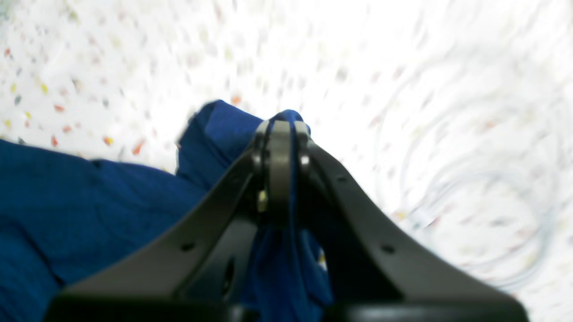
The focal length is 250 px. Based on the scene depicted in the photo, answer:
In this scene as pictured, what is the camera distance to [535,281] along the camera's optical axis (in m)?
0.23

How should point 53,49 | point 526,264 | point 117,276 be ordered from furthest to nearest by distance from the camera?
point 53,49
point 526,264
point 117,276

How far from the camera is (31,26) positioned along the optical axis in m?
0.28

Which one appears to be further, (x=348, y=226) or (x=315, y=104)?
(x=315, y=104)

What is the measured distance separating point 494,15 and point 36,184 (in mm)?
512

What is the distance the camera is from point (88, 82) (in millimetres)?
268

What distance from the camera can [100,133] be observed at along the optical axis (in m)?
0.26

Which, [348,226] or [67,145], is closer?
[348,226]

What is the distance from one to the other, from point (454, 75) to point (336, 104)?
0.405 ft

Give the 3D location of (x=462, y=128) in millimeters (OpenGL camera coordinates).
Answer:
(175, 33, -243)

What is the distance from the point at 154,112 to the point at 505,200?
1.193 ft

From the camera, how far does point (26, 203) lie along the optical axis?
25.3 cm

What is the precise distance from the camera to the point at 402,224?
0.24m

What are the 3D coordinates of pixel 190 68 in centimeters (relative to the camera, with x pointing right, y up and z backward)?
(-10.4, 9.9, -26.3)

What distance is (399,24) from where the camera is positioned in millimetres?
256

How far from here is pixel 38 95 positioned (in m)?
0.27

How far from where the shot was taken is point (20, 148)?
0.858 ft

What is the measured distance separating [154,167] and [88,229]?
3.56 inches

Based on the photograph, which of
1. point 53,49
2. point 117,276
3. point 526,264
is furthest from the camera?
point 53,49

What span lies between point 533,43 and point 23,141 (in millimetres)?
552

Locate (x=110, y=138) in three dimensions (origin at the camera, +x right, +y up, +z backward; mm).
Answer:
(-187, 24, -259)

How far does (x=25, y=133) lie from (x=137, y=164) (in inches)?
5.47

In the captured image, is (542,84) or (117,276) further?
(542,84)
